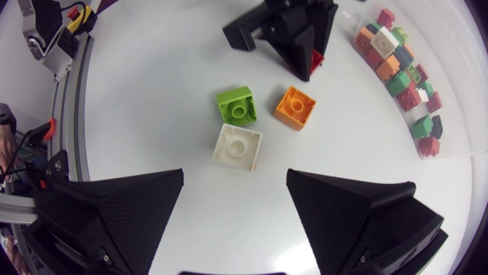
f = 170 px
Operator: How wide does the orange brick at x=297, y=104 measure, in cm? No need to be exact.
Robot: about 3 centimetres
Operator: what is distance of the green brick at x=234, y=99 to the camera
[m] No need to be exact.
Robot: about 0.15 metres
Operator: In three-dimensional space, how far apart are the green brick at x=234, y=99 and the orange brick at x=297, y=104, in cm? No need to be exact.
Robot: about 6 centimetres
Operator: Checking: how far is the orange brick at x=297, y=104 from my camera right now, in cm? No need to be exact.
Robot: about 17 centimetres
